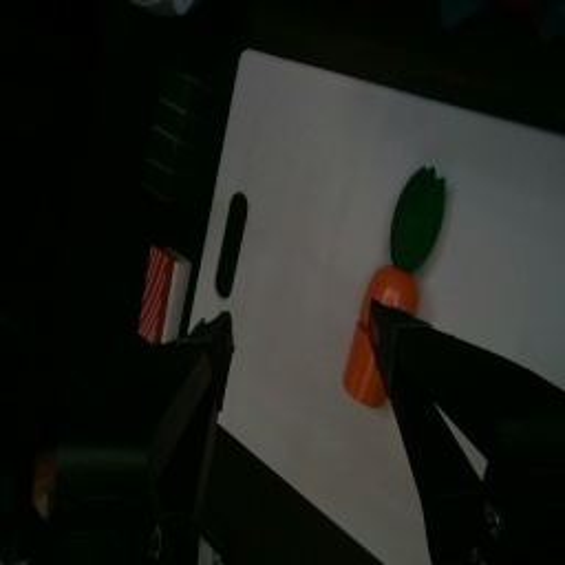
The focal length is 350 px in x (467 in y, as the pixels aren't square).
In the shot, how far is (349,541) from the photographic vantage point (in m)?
0.28

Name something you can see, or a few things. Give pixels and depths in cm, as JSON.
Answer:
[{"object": "orange toy carrot", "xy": [363, 371], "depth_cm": 25.5}]

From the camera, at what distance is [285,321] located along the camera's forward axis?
0.31 metres

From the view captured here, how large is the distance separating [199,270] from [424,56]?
0.25m

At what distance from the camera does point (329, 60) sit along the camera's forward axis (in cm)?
28.6

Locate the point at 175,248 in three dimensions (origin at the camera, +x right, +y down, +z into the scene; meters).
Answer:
(-0.119, -0.027, 0.380)

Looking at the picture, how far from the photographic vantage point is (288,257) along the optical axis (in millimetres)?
303

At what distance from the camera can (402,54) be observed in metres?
0.26

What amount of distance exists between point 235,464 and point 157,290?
15.7 cm

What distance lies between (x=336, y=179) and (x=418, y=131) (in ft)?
0.21

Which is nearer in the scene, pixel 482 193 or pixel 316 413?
pixel 482 193

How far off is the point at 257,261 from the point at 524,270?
0.672ft

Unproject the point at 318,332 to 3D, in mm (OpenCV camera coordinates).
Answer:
(29, 32, 293)

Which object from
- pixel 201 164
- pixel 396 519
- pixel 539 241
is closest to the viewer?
pixel 539 241

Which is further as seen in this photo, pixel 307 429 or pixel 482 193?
pixel 307 429

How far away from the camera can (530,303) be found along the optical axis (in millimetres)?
220

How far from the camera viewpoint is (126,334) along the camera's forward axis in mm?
425

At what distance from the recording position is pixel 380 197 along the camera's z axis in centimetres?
26.4
